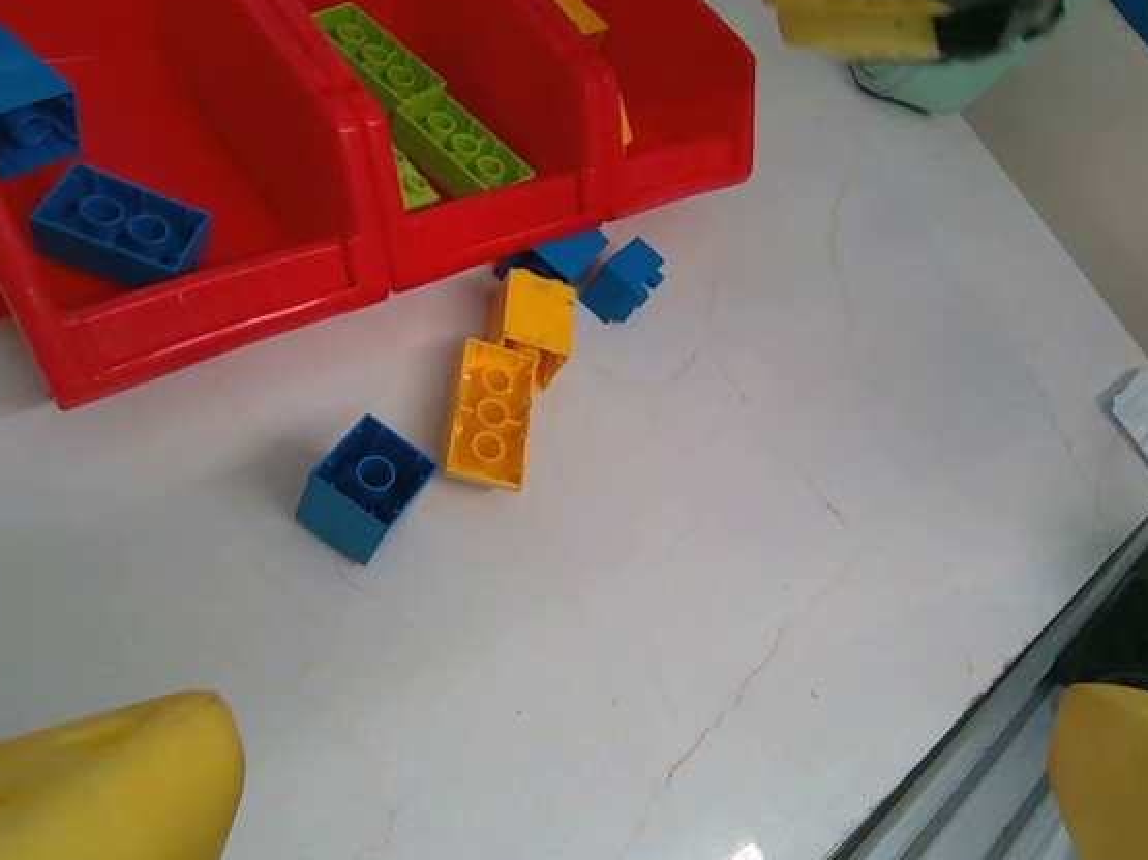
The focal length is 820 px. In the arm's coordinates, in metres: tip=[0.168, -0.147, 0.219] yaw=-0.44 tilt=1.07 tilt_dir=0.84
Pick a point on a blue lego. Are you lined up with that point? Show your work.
Blue lego: at (19, 100)
Spot straight below the gripper: (333, 856)
Error right in the picture ~ -0.155 m
Error up in the picture ~ 0.228 m
Picture right, in the arm's axes = (cos(yaw), sin(yaw)) = (cos(-0.44), sin(-0.44)) = (0.905, -0.426)
Picture up, in the arm's axes = (-sin(yaw), cos(yaw)) = (0.426, 0.905)
Move = error right * picture right + error up * picture up = -0.155 * (0.905, -0.426) + 0.228 * (0.426, 0.905) = (-0.043, 0.272) m
New position = tip + move = (0.168, -0.147) + (-0.043, 0.272) = (0.125, 0.125) m
Length of the move = sqrt((-0.043)**2 + 0.272**2) = 0.275 m
Lined up (within 0.02 m)? 0.275 >= 0.02, so no
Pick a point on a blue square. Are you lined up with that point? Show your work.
Blue square: at (102, 224)
Spot straight below the gripper: (333, 856)
Error right in the picture ~ -0.119 m
Error up in the picture ~ 0.191 m
Picture right, in the arm's axes = (cos(yaw), sin(yaw)) = (cos(-0.44), sin(-0.44)) = (0.905, -0.426)
Picture up, in the arm's axes = (-sin(yaw), cos(yaw)) = (0.426, 0.905)
Move = error right * picture right + error up * picture up = -0.119 * (0.905, -0.426) + 0.191 * (0.426, 0.905) = (-0.026, 0.224) m
New position = tip + move = (0.168, -0.147) + (-0.026, 0.224) = (0.142, 0.077) m
Length of the move = sqrt((-0.026)**2 + 0.224**2) = 0.226 m
Lined up (within 0.02 m)? 0.226 >= 0.02, so no
